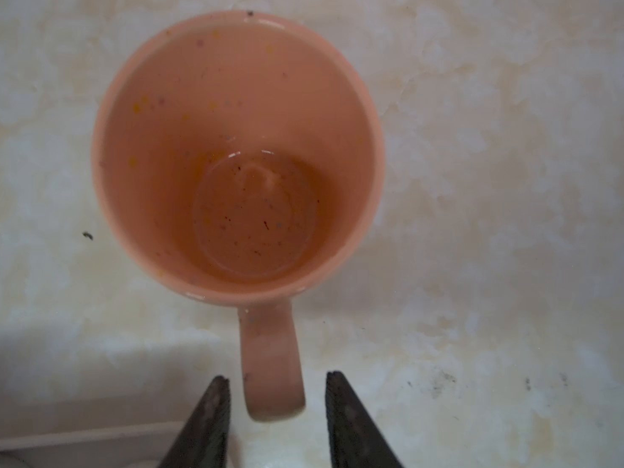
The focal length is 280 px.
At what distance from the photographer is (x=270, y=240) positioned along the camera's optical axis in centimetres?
16.6

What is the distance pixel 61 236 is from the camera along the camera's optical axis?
6.11 inches

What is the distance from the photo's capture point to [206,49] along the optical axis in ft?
0.308

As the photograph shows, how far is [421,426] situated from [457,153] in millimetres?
158

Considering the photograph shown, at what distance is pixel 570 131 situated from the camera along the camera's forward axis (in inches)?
8.48

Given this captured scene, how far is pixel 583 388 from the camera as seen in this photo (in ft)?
0.620

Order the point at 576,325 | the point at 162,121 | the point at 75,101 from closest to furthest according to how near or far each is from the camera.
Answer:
the point at 162,121
the point at 75,101
the point at 576,325

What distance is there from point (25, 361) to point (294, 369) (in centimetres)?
16.9

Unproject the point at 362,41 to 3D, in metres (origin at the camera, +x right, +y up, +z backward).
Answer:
(0.034, 0.128, -0.204)

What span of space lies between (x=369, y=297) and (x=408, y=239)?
42 millimetres

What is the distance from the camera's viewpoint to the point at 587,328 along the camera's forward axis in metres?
0.195

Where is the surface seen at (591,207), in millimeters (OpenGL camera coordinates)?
(178, 16, -208)

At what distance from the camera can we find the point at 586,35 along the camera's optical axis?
0.230 metres

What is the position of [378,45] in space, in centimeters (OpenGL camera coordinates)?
(4.6, 12.5, -20.5)

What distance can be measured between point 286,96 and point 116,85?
0.065 metres

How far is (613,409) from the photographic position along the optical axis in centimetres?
19.0

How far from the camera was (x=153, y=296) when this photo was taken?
0.521 feet

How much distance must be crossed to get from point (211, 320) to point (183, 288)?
0.096 m

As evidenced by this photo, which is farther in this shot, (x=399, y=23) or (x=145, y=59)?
(x=399, y=23)

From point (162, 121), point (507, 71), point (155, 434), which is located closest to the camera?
point (162, 121)

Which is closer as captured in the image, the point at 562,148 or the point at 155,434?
the point at 155,434
